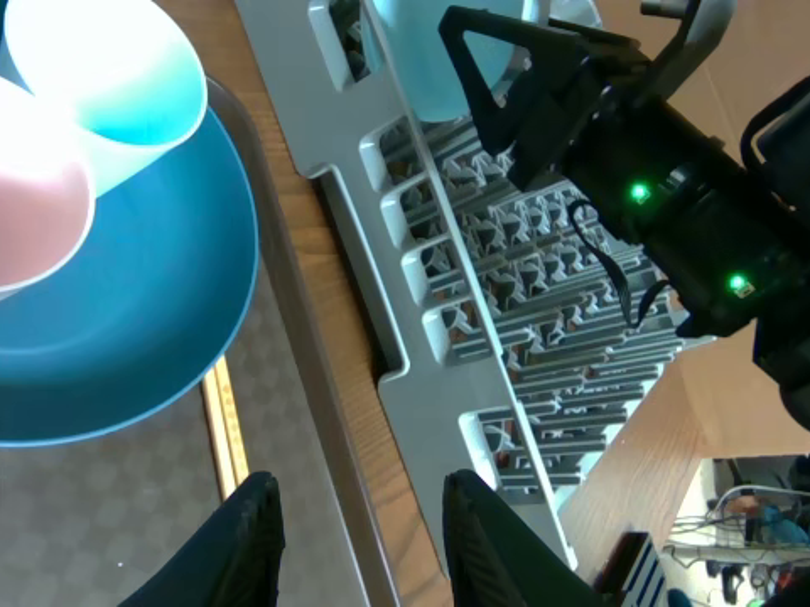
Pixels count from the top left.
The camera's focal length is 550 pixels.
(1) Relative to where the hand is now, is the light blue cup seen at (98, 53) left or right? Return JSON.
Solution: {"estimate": "left"}
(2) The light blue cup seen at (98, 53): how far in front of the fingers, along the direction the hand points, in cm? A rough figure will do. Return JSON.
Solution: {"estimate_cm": 19}
